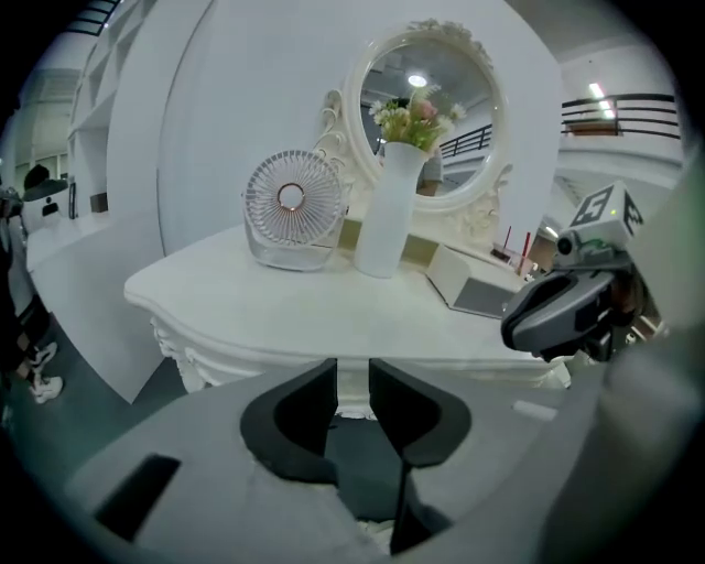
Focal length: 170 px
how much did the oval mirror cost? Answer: i can't tell the mirror's price from a photo.
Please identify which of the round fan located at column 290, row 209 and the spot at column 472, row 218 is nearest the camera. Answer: The round fan located at column 290, row 209.
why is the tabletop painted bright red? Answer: it's white, not red
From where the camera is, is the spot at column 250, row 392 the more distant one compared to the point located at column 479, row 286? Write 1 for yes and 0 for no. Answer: 0
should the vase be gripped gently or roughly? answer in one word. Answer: gently
